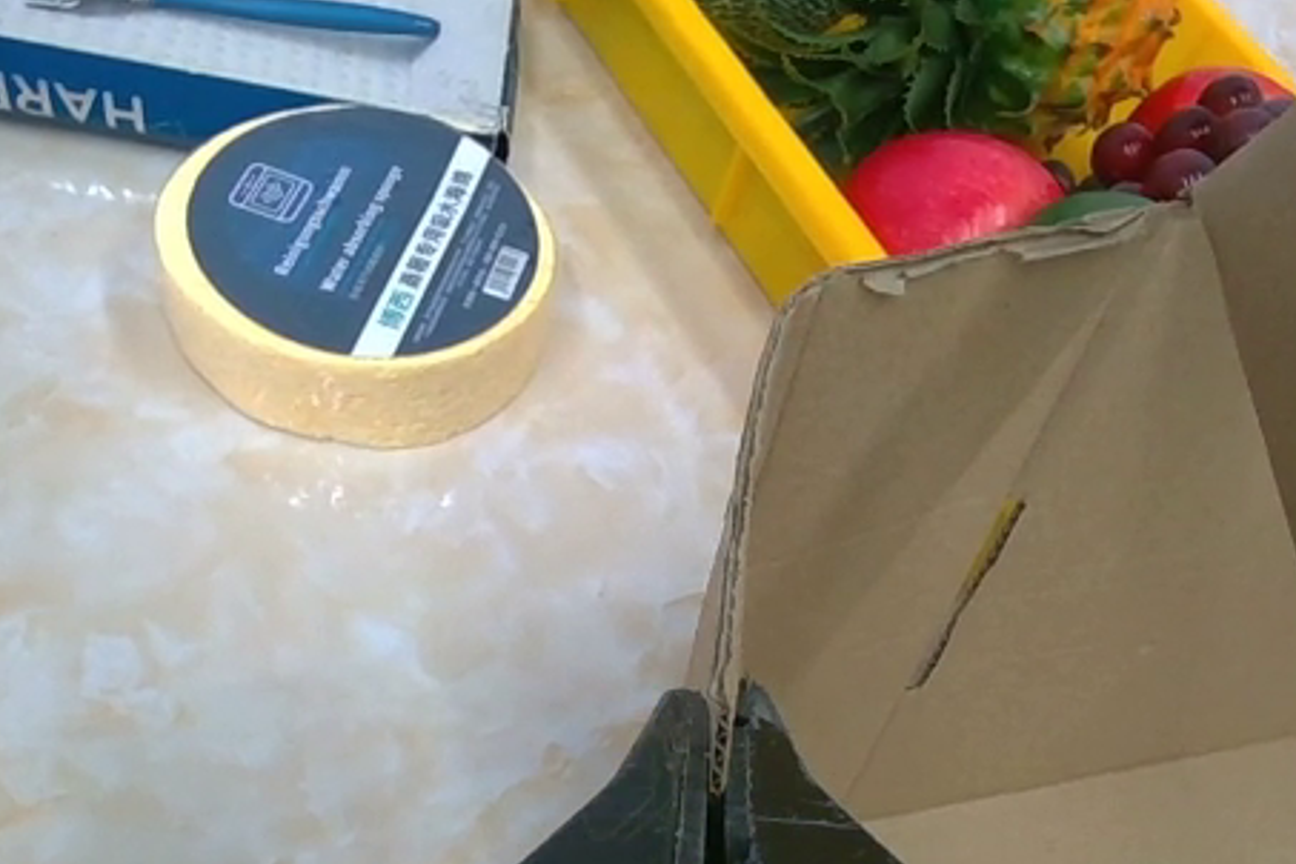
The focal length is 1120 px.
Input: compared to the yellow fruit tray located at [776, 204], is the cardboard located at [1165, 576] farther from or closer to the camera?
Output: Closer.
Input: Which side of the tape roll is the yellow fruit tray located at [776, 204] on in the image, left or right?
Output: Right.
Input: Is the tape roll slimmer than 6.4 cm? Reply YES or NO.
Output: NO.
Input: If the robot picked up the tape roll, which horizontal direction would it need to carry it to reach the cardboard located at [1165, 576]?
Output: Right.
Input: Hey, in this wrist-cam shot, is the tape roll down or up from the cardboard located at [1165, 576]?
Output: Up.
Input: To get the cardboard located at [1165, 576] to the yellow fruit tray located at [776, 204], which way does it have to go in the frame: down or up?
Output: Up.
